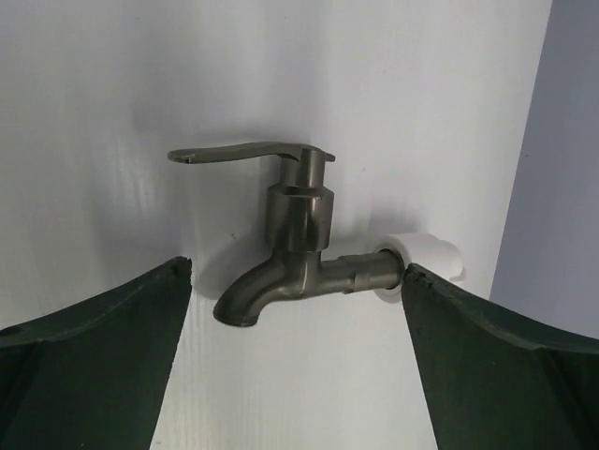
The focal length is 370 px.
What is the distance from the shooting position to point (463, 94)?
23.4 centimetres

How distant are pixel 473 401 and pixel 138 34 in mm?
149

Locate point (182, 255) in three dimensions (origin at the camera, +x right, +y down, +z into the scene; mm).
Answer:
(-50, 13, 156)

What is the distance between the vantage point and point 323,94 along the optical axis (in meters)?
0.174

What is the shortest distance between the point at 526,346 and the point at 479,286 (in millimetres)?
276

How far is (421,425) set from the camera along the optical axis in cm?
32.4

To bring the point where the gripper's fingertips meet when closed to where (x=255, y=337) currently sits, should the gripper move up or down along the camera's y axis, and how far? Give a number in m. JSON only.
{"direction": "down", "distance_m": 0.041}

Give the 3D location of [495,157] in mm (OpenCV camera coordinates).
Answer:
(147, -50, 275)

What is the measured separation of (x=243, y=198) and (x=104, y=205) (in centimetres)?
5.6

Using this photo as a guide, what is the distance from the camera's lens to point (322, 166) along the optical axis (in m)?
0.160

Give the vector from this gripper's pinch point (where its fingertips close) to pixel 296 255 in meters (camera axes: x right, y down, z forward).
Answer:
(0.001, -0.004, 0.014)

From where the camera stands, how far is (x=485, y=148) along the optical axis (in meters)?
0.264

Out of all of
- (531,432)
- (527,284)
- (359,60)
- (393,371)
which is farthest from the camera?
(527,284)

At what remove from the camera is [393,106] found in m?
0.201

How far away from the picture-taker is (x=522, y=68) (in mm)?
264

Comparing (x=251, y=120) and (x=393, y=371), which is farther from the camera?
(x=393, y=371)

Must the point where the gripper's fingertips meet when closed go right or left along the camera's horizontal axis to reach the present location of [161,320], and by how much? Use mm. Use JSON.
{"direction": "left", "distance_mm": 41}

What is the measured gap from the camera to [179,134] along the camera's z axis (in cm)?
14.1

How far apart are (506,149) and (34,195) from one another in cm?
30.0

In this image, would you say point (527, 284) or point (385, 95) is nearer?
point (385, 95)

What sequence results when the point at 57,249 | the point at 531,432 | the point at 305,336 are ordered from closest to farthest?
the point at 531,432, the point at 57,249, the point at 305,336

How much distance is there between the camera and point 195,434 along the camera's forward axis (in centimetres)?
18.4

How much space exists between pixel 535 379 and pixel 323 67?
14.9 cm

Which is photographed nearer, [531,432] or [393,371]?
[531,432]

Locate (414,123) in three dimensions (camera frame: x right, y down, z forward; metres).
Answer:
(0.066, -0.059, 0.214)

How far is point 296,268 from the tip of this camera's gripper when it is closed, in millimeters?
14

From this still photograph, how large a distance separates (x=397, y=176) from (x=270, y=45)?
10.7cm
